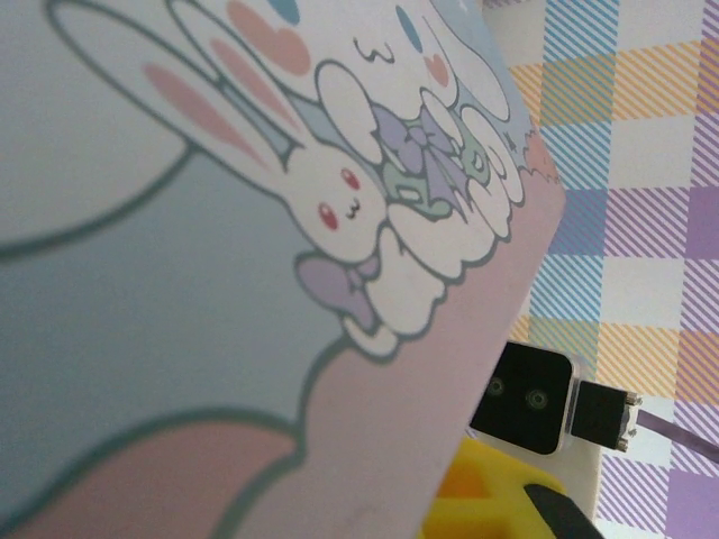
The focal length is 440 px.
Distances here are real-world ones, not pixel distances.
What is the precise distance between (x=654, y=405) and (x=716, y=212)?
251mm

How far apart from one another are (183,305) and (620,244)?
64.3 cm

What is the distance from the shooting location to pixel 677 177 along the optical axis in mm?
542

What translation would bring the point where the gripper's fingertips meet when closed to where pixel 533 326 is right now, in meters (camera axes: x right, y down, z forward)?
(0.252, 0.043, 0.526)

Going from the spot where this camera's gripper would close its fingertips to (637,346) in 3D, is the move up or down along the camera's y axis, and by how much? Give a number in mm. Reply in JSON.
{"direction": "down", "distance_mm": 62}

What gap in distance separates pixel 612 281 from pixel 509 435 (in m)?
0.484

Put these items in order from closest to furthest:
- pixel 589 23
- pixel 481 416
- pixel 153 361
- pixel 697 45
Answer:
1. pixel 153 361
2. pixel 481 416
3. pixel 697 45
4. pixel 589 23

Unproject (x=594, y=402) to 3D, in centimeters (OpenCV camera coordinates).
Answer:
(9.6, 5.2, 17.3)

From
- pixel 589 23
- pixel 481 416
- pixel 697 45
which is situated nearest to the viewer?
pixel 481 416

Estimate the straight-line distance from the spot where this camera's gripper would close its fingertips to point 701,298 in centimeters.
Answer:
61.3

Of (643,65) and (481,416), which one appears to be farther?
(643,65)

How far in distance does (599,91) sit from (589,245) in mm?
203

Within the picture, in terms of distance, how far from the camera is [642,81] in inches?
21.89

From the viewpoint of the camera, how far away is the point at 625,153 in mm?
566

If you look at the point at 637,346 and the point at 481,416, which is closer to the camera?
the point at 481,416

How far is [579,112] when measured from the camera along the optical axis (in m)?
0.588

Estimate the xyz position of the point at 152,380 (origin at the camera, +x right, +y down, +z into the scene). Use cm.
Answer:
(-1.8, 1.0, 3.9)

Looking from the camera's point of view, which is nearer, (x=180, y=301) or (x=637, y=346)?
(x=180, y=301)

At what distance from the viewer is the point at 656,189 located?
1.810 feet

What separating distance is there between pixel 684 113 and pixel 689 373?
321 millimetres

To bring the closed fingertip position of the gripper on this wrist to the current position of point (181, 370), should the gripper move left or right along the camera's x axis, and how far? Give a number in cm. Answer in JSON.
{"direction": "left", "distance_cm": 1.7}

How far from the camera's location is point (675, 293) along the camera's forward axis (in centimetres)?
54.5

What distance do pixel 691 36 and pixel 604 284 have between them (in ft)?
1.042

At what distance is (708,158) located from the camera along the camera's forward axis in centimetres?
52.8

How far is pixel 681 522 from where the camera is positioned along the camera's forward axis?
54.6cm

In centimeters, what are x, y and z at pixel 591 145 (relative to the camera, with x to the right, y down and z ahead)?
(31.7, -16.7, 58.2)

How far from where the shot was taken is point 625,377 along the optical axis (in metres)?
0.571
